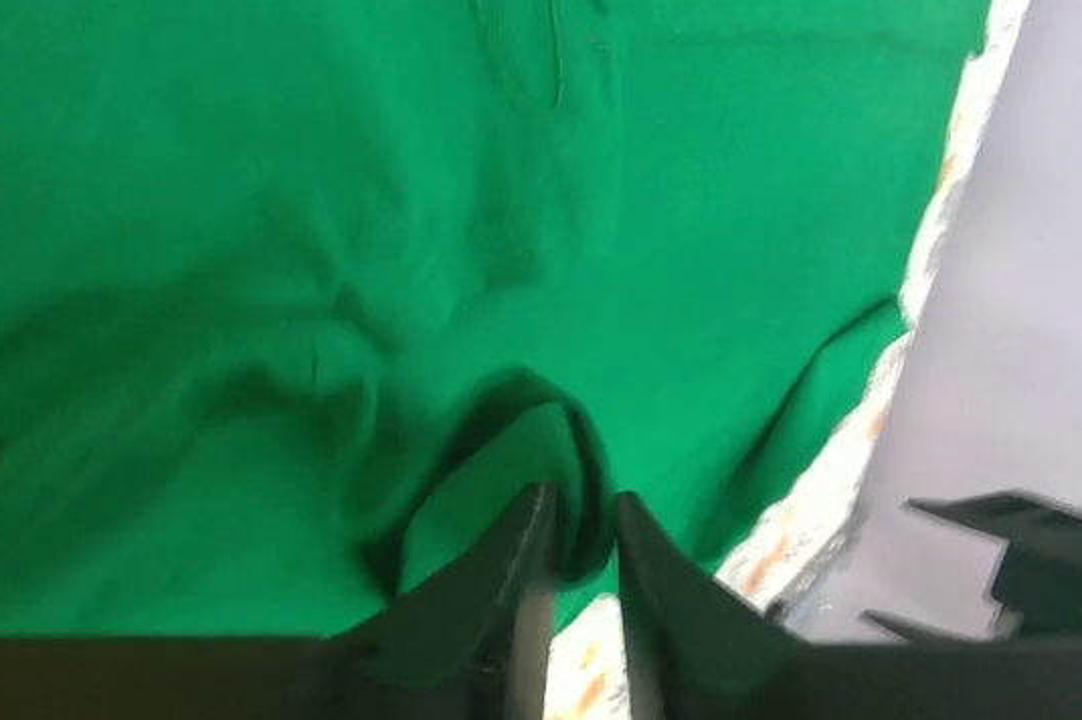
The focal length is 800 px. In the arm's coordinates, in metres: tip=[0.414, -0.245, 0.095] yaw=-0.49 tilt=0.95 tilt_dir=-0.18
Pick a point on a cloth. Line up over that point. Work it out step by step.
Cloth: at (304, 174)
Spot straight below the gripper: (515, 468)
Error right in the image ≈ -0.002 m
Error up in the image ≈ 0.050 m
Image right, in the arm's axes = (cos(yaw), sin(yaw)) = (cos(-0.49), sin(-0.49)) = (0.882, -0.471)
Image up, in the arm's axes = (-sin(yaw), cos(yaw)) = (0.471, 0.882)
Move = error right * image right + error up * image up = -0.002 * (0.882, -0.471) + 0.050 * (0.471, 0.882) = (0.022, 0.045) m
Target = tip + move = (0.414, -0.245) + (0.022, 0.045) = (0.436, -0.200) m
Length of the move = sqrt(0.022^2 + 0.045^2) = 0.050 m
Lined up to begin with (within 0.02 m)? 0.050 >= 0.02, so no
